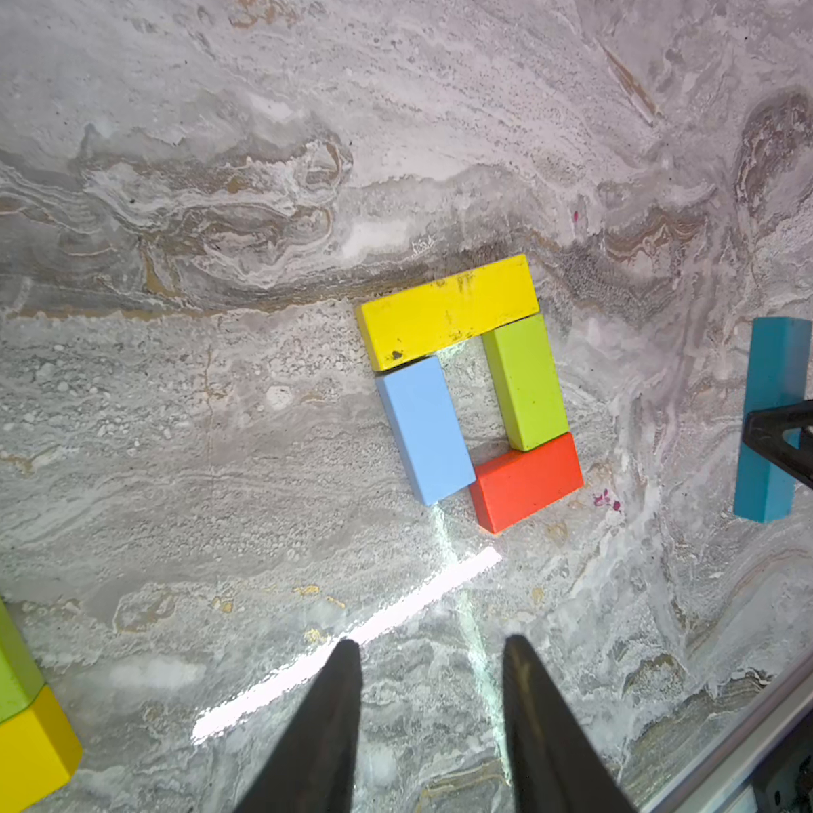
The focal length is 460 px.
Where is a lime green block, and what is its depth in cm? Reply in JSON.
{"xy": [517, 348], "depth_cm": 22.8}
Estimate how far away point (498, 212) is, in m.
0.239
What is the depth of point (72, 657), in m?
0.172
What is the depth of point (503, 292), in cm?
22.5
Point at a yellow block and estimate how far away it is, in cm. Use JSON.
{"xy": [413, 323], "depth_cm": 20.7}
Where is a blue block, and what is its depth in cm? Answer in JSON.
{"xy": [413, 387], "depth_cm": 20.8}
